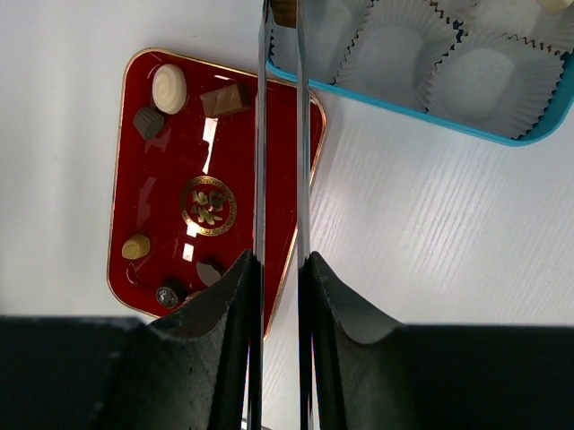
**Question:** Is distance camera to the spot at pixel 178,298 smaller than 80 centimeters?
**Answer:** yes

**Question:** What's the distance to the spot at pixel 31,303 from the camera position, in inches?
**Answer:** 15.6 inches

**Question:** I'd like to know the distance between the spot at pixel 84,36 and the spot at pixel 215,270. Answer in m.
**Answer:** 0.229 meters

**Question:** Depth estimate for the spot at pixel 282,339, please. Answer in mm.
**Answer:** 340 millimeters

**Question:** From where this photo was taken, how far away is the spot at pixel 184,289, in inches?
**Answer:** 13.3 inches

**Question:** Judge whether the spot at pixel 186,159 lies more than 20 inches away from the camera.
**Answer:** no

